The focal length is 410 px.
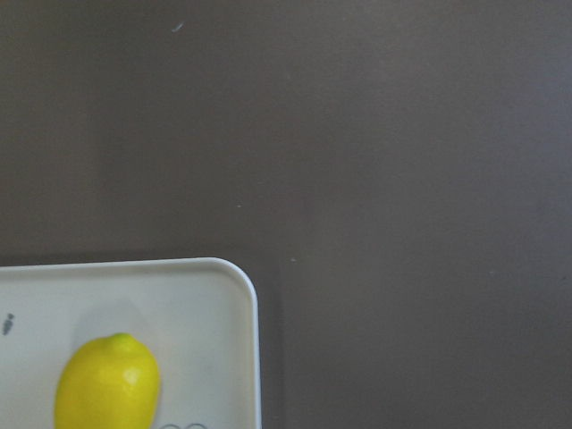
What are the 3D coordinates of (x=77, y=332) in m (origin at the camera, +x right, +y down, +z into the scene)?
(-0.161, 0.092, 0.317)

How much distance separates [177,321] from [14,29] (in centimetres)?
26.8

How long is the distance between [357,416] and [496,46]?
0.287 metres

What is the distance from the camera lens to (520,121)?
0.974ft

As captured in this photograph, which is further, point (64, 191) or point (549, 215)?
point (64, 191)

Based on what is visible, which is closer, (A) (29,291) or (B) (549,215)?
(B) (549,215)

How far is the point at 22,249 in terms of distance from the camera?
1.062ft

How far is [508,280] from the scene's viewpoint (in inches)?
11.58

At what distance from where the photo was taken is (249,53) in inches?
12.39

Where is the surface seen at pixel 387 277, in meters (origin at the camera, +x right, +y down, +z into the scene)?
(0.073, 0.047, 0.301)

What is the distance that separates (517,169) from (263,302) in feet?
0.682

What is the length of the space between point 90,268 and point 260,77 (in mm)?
193

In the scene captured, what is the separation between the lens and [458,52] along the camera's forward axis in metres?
0.302

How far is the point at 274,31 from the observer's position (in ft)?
1.029

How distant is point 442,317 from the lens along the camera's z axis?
11.69 inches

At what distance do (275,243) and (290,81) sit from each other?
0.122m

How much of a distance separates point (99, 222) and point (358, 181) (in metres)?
0.201

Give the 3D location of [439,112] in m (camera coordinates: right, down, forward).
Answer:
(0.111, -0.074, 0.302)

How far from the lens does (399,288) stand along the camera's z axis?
300mm

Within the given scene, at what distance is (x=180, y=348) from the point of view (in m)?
0.309
